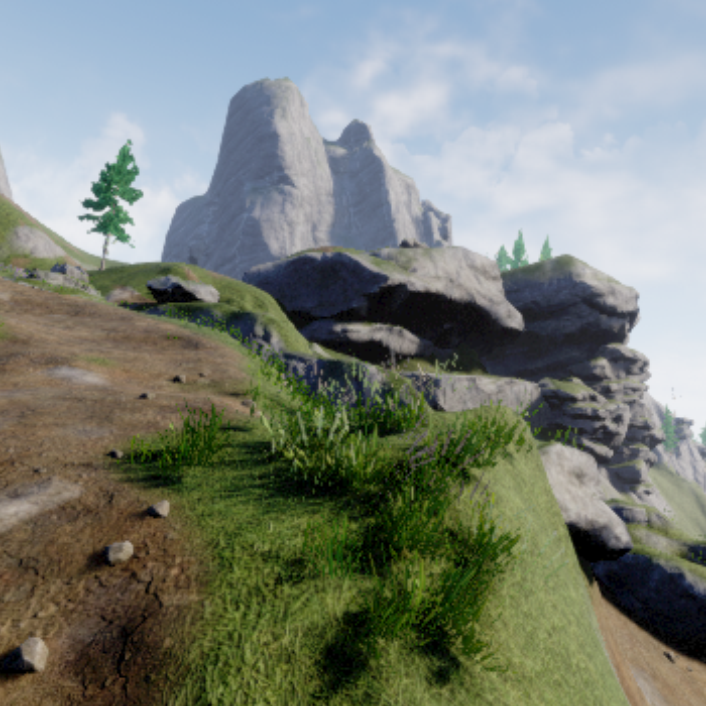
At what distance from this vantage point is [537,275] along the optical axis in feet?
233

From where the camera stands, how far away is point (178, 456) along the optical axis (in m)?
7.89

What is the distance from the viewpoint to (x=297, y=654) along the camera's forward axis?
5.48 meters

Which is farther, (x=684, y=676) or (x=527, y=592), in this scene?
(x=684, y=676)

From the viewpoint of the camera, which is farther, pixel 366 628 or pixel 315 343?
pixel 315 343

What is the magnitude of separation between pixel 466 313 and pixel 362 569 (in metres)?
56.5

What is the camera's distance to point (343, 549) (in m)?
6.72

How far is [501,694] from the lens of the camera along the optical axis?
622 cm

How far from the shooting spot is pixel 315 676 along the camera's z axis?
5.41m

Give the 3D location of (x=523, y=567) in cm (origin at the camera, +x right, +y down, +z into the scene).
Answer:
(223, 270, 863)

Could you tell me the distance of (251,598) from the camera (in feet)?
19.1

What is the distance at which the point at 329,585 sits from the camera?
20.2 ft

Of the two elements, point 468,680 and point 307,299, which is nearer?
point 468,680

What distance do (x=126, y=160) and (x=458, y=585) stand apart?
49796 mm

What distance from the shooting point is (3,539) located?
6.43m

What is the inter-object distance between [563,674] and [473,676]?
2.16 meters

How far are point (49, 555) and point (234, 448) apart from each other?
313cm

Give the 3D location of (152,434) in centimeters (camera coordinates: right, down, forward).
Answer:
(-277, 108, 957)

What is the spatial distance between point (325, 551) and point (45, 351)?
1166 centimetres

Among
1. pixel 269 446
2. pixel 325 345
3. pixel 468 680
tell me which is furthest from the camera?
pixel 325 345

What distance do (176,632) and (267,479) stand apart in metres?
2.74

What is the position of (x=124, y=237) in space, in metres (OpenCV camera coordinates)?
(-17.14, -9.01, 49.58)

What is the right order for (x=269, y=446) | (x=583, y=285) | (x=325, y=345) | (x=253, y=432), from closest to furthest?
(x=269, y=446), (x=253, y=432), (x=325, y=345), (x=583, y=285)
